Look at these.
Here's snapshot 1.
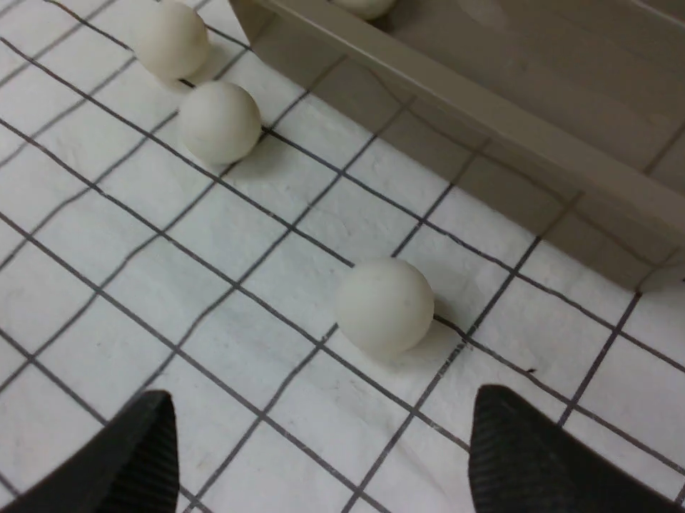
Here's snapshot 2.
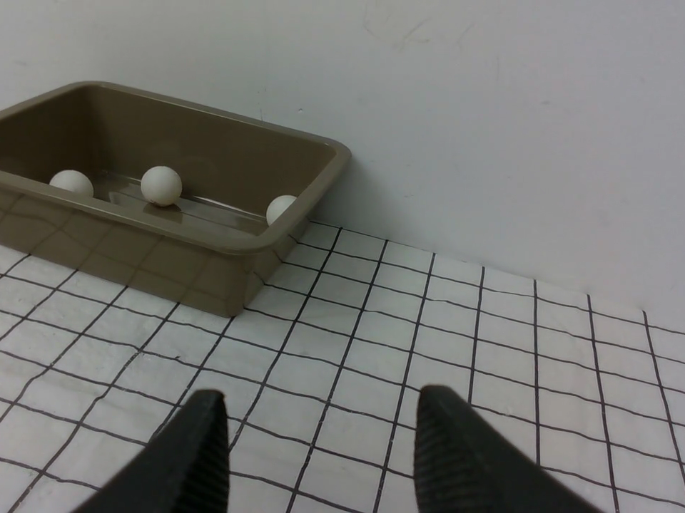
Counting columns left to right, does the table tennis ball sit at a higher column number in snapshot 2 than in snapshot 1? no
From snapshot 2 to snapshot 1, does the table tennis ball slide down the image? yes
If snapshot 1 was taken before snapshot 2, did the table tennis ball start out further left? no
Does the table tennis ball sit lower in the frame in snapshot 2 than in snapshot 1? no
